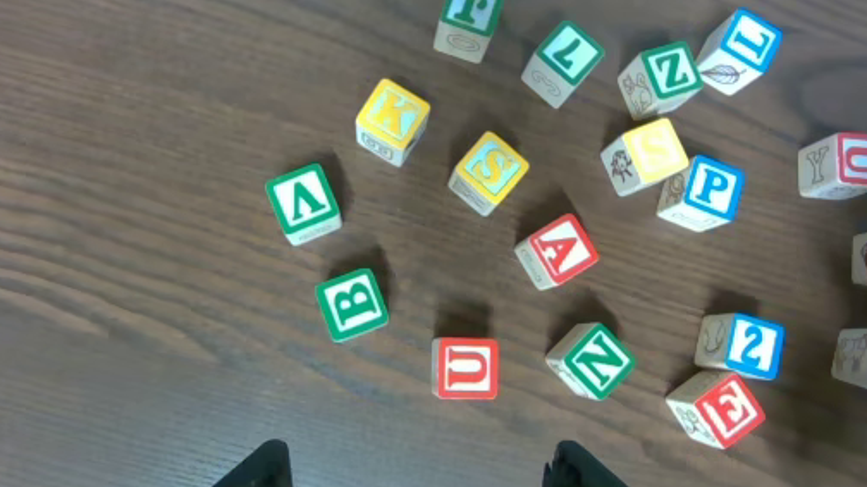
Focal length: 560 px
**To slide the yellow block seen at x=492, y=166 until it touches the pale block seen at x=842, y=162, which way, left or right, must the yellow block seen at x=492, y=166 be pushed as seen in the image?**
right

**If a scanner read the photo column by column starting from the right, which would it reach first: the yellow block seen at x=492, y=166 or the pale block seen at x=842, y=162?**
the pale block

